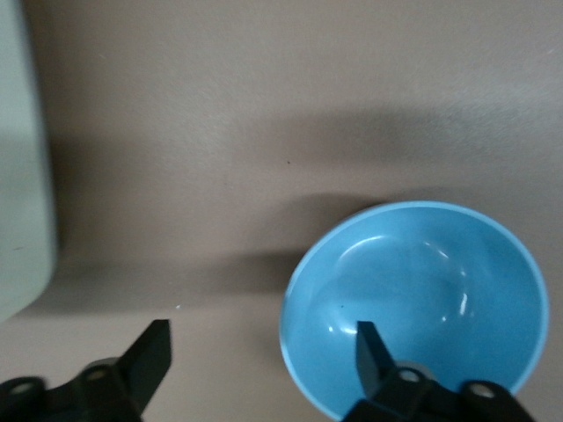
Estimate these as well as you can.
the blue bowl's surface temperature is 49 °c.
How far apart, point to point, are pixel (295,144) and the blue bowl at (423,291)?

0.121 m.

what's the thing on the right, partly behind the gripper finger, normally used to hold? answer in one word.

food

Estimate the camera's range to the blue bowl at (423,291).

0.213 m.

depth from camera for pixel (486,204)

0.207 m.

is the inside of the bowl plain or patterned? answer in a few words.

plain, no pattern

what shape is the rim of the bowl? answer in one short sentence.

the rim is round.

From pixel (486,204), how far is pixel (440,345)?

0.092 m.

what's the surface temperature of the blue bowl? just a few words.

49 °c

